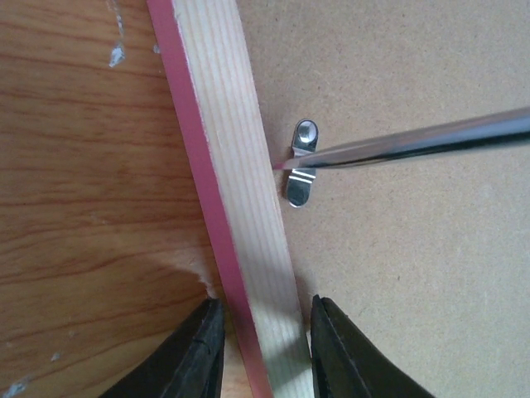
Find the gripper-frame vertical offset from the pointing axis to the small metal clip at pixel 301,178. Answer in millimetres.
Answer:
Up: 39 millimetres.
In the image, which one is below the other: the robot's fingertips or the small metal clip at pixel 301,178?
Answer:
The robot's fingertips.
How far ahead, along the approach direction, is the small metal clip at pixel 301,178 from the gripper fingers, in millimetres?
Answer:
12 millimetres.
